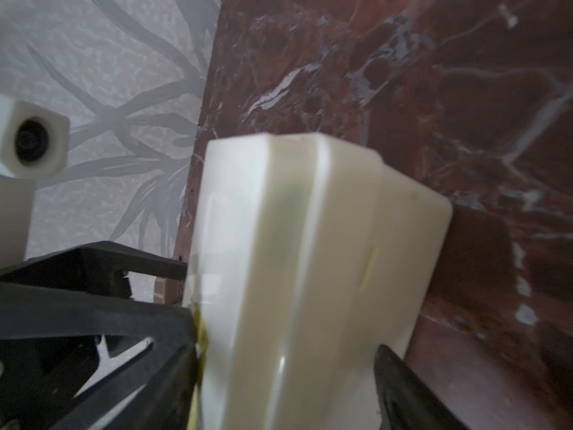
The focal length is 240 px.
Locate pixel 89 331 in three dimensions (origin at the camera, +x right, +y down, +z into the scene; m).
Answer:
(-0.072, 0.040, 0.087)

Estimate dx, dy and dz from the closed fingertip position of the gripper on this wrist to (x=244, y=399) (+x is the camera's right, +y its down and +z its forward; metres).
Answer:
(-0.012, 0.000, -0.023)

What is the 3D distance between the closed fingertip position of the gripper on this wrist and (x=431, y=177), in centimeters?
10.2

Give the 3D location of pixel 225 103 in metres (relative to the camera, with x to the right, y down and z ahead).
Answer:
(-0.084, -0.141, 0.328)

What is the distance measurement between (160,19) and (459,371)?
0.538 m

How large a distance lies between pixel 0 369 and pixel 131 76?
0.439 m

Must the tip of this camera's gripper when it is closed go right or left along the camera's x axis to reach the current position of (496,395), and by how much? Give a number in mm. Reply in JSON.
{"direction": "right", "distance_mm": 82}

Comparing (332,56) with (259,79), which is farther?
(259,79)

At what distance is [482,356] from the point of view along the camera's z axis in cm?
9.8

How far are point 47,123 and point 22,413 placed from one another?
0.115 metres

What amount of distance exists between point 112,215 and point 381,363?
0.511 m

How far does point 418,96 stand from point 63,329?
181 mm

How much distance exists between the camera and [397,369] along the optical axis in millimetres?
79

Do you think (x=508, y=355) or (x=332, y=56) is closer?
(x=508, y=355)

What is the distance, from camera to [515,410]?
0.295 ft

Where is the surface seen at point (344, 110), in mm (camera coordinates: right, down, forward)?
(39, -66, 166)

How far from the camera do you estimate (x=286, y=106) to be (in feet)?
0.717

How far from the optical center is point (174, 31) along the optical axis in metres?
0.406

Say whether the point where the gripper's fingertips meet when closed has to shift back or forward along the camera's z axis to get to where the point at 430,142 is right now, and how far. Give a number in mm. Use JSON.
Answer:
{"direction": "forward", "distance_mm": 26}

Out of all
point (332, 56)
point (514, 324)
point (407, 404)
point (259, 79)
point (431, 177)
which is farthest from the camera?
point (259, 79)

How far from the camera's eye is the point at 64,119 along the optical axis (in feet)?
0.410

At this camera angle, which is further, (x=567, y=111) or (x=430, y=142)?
(x=430, y=142)

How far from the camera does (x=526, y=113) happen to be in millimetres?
95

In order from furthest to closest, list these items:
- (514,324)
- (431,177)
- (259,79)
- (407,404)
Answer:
1. (259,79)
2. (431,177)
3. (514,324)
4. (407,404)

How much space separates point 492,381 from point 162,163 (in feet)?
1.676

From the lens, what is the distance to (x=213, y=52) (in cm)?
38.5

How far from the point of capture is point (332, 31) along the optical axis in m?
0.182
